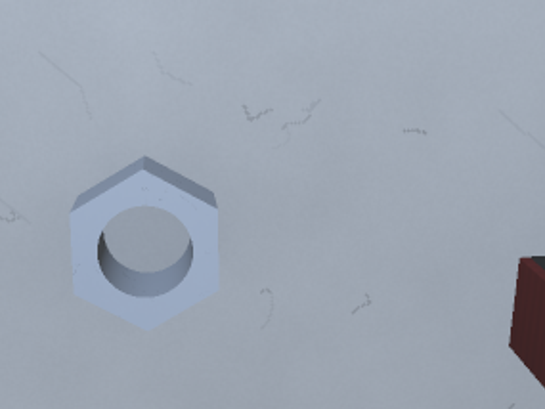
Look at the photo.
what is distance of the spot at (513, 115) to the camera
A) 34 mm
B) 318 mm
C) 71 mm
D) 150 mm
D) 150 mm
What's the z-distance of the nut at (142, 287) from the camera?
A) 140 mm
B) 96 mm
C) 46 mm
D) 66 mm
A) 140 mm
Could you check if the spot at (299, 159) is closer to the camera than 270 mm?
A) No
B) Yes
B) Yes
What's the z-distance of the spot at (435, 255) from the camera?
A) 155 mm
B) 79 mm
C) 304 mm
A) 155 mm
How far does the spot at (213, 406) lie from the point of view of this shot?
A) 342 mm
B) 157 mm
B) 157 mm
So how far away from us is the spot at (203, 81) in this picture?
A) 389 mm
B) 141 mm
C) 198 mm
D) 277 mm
B) 141 mm
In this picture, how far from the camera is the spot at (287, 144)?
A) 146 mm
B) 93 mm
A) 146 mm
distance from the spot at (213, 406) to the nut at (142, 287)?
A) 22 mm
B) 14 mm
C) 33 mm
C) 33 mm
